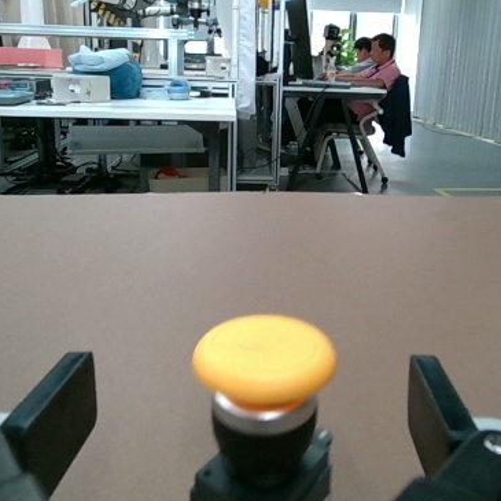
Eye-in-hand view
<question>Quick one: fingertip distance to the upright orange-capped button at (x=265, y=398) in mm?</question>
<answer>42 millimetres.</answer>
